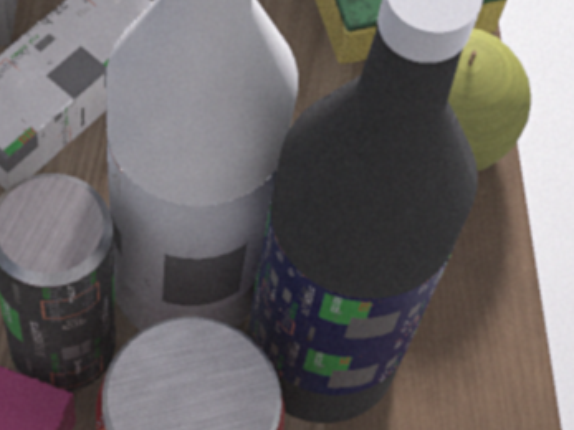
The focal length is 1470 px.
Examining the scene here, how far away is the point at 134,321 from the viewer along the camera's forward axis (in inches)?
28.71

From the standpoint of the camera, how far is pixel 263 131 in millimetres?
570

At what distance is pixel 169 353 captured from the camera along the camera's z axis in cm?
60.5

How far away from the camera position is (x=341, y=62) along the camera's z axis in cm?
81.2

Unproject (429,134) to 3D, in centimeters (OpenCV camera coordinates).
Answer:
(4.9, -2.8, 52.3)

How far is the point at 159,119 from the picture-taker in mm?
558

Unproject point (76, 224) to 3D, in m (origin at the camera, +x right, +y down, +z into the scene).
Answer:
(-0.087, 0.004, 0.608)

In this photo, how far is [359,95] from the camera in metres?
0.518

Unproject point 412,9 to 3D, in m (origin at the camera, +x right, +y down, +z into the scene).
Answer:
(0.039, -0.064, 0.467)

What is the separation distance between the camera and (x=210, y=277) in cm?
66.3

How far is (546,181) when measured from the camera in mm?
1777

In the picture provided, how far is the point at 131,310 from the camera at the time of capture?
28.35 inches

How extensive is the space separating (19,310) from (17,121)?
0.141 meters
